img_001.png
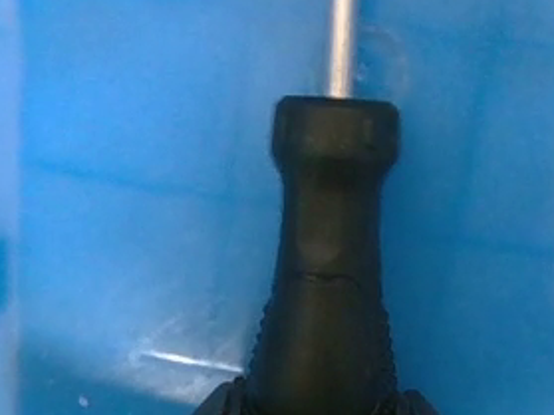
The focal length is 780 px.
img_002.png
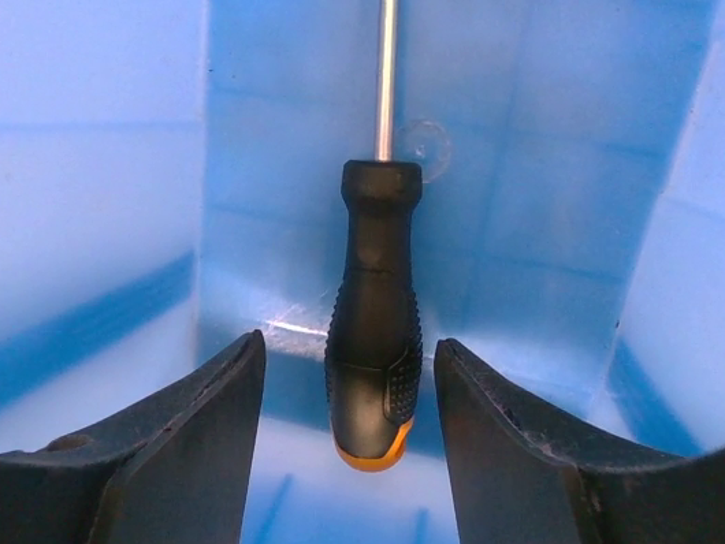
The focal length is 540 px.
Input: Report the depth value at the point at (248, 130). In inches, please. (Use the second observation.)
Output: 6.1 inches.
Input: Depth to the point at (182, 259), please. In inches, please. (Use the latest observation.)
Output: 6.2 inches.
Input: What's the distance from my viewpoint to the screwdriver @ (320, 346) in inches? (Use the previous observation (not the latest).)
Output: 4.8 inches.
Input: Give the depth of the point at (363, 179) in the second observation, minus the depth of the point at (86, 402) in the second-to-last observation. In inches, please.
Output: -1.1 inches.
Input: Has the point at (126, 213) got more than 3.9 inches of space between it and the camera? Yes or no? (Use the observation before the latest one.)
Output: Yes.
